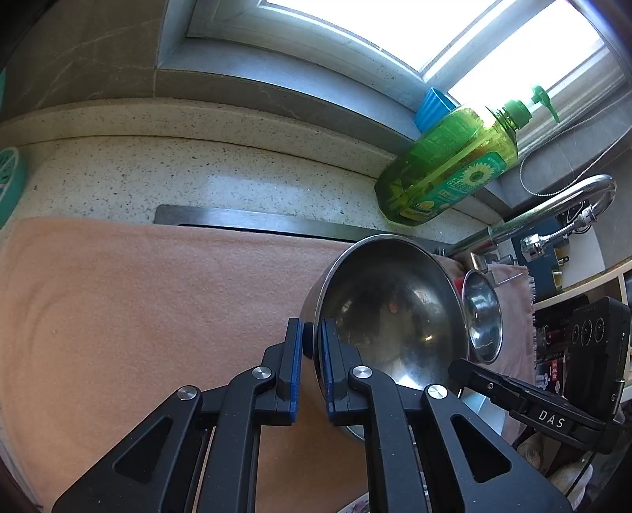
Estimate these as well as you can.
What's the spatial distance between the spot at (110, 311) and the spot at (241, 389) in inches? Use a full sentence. The distance separating the spot at (110, 311) and the spot at (241, 389) is roughly 4.9 inches.
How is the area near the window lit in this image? Bright daylight enters through the window, leaving its panes overexposed.
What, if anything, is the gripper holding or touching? The gripper's jaws are positioned at the rim of a shiny metal bowl and appear to be gripping it.
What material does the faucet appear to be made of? Shiny, chrome-like metal
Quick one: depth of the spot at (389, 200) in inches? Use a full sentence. The depth at the spot at (389, 200) is 12.3 inches.
